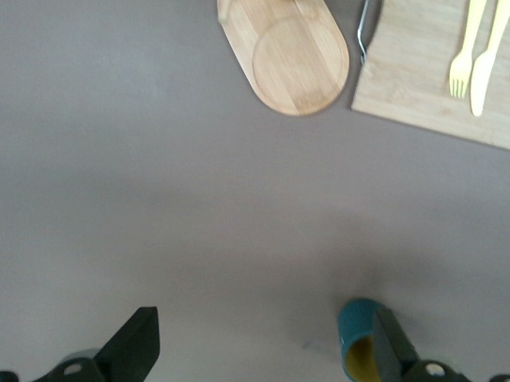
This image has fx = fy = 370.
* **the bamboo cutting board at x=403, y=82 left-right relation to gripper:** right
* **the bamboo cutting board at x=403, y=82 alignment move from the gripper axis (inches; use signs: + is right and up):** [6, 7]
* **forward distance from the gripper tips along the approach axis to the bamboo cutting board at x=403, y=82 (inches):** 13
